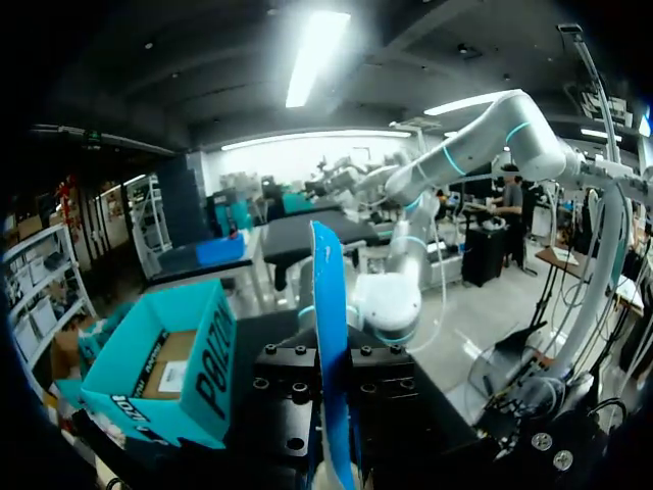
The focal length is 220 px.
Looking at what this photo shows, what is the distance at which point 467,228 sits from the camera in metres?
1.851

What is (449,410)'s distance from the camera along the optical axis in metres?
0.257

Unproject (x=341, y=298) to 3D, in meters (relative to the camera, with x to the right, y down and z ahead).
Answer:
(0.004, 0.021, 0.096)

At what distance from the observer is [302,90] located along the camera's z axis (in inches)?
86.57

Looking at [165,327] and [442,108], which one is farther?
[442,108]

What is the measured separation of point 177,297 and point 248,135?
5.124m

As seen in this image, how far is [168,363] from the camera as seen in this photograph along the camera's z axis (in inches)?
15.38

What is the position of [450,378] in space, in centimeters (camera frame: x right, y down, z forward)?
(68.1, 73.5, 95.6)

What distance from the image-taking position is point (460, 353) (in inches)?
43.94

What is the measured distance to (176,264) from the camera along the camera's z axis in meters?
1.226

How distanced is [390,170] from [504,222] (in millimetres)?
1598

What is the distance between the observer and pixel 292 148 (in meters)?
4.960

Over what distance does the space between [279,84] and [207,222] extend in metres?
3.154

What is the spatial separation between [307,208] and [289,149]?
3.059m

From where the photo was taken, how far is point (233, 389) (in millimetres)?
352

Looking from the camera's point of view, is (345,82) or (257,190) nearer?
(345,82)

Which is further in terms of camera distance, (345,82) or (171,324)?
(345,82)
